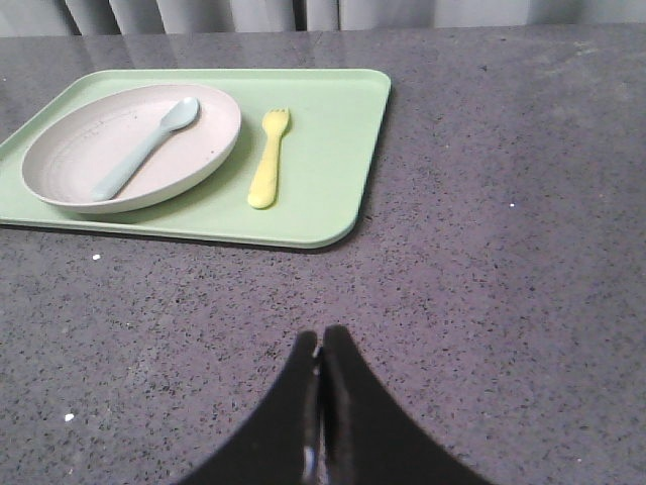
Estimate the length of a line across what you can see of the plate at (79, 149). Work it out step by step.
Actual span ≈ 19.2 cm
Edge pixels: (25, 185), (240, 113)
Span in pixels = √((240 - 25)² + (185 - 113)²) = 227 px
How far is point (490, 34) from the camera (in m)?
0.590
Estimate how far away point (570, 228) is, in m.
0.348
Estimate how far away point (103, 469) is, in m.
0.261
